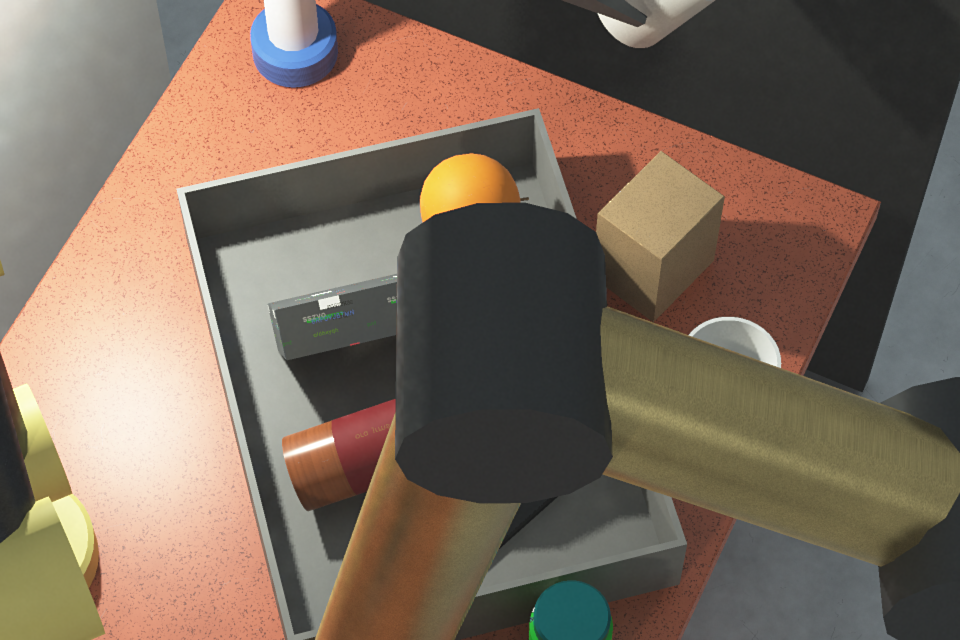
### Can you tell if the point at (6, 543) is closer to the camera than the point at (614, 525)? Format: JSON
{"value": true}

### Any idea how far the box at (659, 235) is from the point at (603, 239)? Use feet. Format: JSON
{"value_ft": 0.2}

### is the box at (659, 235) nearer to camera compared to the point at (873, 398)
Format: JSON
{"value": true}

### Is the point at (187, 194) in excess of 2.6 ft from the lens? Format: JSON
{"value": true}

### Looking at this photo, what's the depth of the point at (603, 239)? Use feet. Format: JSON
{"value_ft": 6.3}

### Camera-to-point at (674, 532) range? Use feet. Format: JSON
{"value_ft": 5.9}

